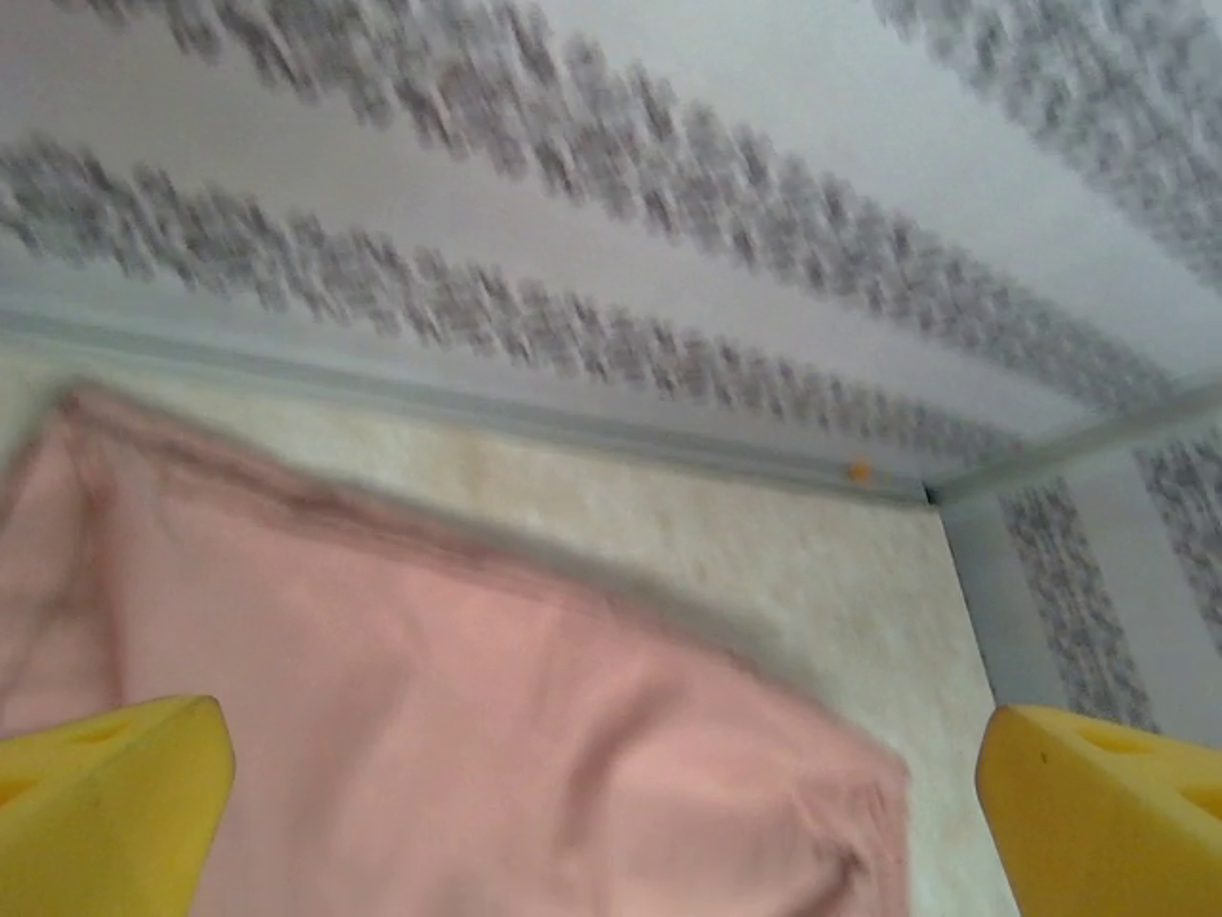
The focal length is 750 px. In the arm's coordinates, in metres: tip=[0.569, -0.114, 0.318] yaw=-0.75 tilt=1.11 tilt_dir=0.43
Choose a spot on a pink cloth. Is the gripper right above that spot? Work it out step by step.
Pink cloth: pixel (468, 736)
Spot straight below the gripper: (151, 839)
Error right in the picture ~ 0.129 m
Error up in the picture ~ 0.052 m
Picture right, in the arm's axes = (cos(yaw), sin(yaw)) = (cos(-0.75), sin(-0.75)) = (0.732, -0.682)
Picture up, in the arm's axes = (-sin(yaw), cos(yaw)) = (0.682, 0.732)
Move = error right * picture right + error up * picture up = 0.129 * (0.732, -0.682) + 0.052 * (0.682, 0.732) = (0.130, -0.050) m
New position = tip + move = (0.569, -0.114) + (0.130, -0.050) = (0.699, -0.164) m
Distance to move = sqrt(0.130**2 + (-0.050)**2) = 0.139 m
Lined up (within 0.02 m)? 0.139 >= 0.02, so no
